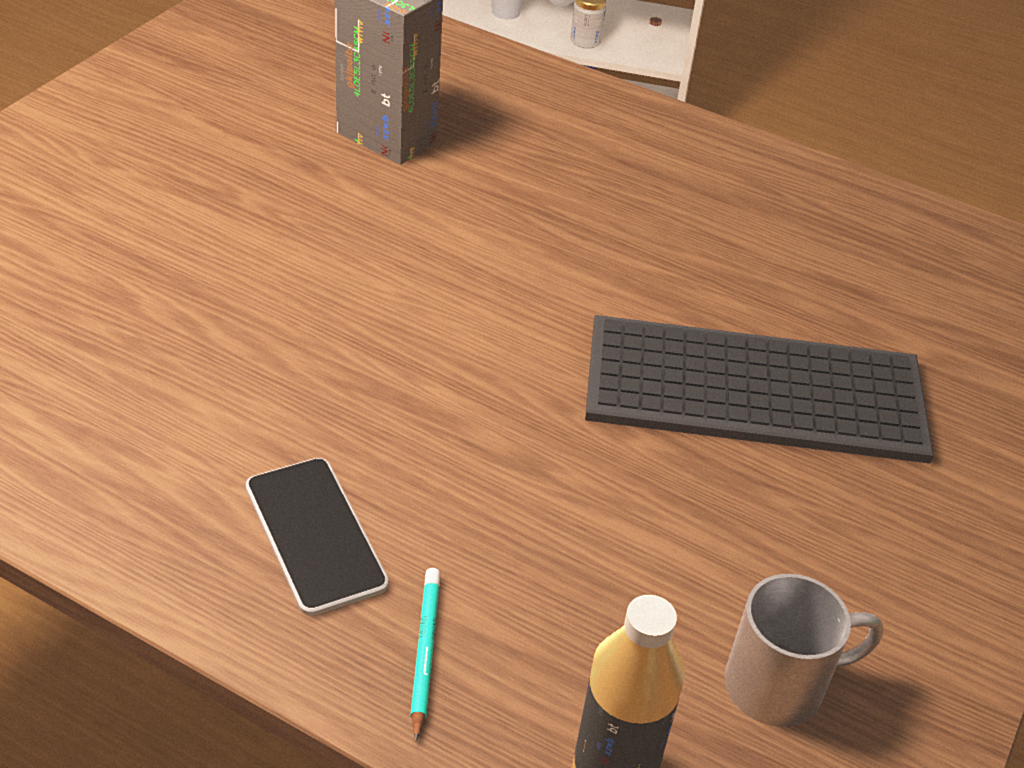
**How far apart, point to point, are the surface at (651, 25) and the bottle at (632, 691)? Report lengths in feet.**
7.4 ft.

**How far apart, point to point, are the marker at (425, 650) and the phone at (316, 536)? Report lengths in feet.**
0.5 ft.

**How far apart, point to point, are the keyboard at (757, 389) and the surface at (261, 390)? Report lengths in feet.**
1.4 ft.

**How far apart, point to point, are the surface at (206, 708) and the surface at (342, 6)? Report lengths in feet.**
3.2 ft.

**How far apart, point to point, are the surface at (601, 5) and the surface at (395, 95)? Report lengths in feet.**
4.7 ft.

**please estimate depth for the marker at (425, 650)
Report lengths in feet.**
3.3 ft.

**Checking: how far is the keyboard at (757, 389) from my camera right now? Report lengths in feet.**
4.0 ft.

**Which is the far one, the bottle at (632, 691) or the phone at (316, 536)?**
The phone.

